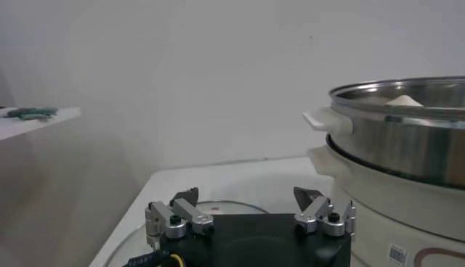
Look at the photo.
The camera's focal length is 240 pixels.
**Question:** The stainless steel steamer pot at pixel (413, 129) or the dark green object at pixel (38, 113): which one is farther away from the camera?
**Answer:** dark green object

